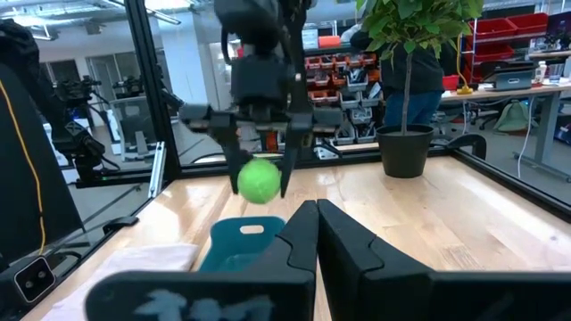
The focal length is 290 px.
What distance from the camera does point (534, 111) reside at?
3065mm

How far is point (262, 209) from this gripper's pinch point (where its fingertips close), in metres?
0.445

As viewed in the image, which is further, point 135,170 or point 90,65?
point 90,65

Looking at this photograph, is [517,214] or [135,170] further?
[135,170]

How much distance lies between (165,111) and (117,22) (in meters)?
4.572

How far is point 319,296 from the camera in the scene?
0.326 metres

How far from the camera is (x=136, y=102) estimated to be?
3.007 metres

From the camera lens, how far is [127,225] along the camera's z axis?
0.536m

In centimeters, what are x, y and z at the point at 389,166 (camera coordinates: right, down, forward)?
(22.2, 1.0, 62.7)

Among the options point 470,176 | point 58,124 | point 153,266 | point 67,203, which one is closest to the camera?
point 153,266

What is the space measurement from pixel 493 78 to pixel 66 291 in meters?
2.717

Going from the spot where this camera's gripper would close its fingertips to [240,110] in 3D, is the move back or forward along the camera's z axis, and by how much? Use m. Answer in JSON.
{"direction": "forward", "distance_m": 0.204}

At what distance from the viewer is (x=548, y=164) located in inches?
96.82

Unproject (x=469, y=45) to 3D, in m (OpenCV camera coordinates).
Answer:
(2.267, -1.451, 3.558)

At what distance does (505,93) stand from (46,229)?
3.456 metres

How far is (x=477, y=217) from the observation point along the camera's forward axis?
441 mm

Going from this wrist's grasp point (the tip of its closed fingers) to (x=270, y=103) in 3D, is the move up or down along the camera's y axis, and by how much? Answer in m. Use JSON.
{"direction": "up", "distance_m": 0.080}

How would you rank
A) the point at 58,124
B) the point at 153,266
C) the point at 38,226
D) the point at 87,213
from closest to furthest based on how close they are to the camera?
the point at 153,266 < the point at 58,124 < the point at 38,226 < the point at 87,213

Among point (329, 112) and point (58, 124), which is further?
point (58, 124)

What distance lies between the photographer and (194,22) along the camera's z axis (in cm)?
454.7

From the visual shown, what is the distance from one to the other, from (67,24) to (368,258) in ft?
18.482

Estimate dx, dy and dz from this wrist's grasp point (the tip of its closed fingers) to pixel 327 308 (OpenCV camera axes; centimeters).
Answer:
(3.3, 13.9, 20.1)

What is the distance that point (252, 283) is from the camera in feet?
0.114

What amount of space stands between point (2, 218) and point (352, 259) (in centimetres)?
259.2

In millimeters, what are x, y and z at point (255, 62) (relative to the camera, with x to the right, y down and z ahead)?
(-29, -93, 271)

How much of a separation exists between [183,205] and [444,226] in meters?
0.482

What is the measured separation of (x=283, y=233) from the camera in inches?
3.00
